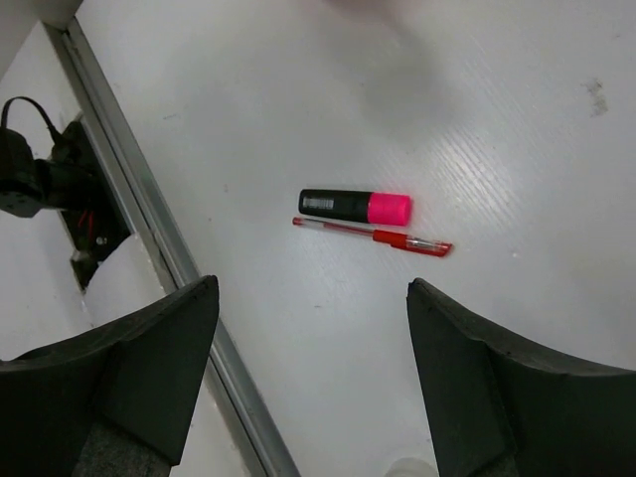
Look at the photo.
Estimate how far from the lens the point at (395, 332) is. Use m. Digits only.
0.335
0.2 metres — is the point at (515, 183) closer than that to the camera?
No.
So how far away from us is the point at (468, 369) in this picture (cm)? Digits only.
8.5
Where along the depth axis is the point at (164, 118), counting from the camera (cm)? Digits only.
47.1
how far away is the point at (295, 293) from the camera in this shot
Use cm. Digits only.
38.1
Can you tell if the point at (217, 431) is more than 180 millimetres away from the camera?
Yes.
